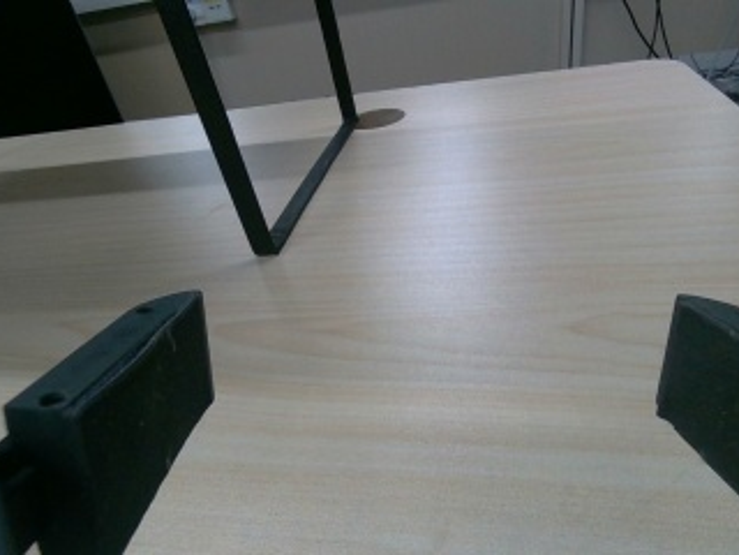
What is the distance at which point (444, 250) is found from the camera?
0.676 feet

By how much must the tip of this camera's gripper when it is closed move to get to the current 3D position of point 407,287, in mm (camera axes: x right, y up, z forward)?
(2, 5, 77)

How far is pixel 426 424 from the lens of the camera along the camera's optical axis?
13.7 centimetres

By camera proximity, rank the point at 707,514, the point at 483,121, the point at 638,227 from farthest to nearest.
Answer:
the point at 483,121 → the point at 638,227 → the point at 707,514

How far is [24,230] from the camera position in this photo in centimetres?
29.7

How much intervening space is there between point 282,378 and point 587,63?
4.715 feet

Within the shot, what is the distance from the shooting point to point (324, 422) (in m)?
0.143

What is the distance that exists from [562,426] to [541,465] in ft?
0.044

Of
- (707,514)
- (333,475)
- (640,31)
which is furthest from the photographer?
(640,31)

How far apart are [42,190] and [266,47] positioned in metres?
1.260

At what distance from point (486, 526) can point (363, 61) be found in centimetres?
146.2

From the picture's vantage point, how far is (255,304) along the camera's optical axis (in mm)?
197

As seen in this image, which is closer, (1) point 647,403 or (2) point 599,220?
(1) point 647,403

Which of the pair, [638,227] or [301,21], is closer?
[638,227]

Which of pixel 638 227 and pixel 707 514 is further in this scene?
pixel 638 227

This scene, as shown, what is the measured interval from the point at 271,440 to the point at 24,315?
0.146 m

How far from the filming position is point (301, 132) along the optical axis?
0.359 meters

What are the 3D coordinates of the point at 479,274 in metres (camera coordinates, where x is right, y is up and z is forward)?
(0.042, 0.001, 0.189)

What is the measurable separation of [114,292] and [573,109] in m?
0.281

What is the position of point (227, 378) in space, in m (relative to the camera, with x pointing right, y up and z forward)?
(-0.046, -0.033, 0.164)

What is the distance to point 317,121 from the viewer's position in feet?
1.220

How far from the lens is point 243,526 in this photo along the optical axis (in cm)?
12.1

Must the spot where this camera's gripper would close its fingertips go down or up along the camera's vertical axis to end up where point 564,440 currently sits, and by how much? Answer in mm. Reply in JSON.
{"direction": "down", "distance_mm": 33}

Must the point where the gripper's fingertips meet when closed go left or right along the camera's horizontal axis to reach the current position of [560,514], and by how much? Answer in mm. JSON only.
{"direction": "right", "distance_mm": 31}

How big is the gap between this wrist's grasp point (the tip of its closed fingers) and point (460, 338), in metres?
0.054

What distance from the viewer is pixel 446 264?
198mm

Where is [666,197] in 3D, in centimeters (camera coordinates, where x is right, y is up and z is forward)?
(12.8, 3.4, 21.2)
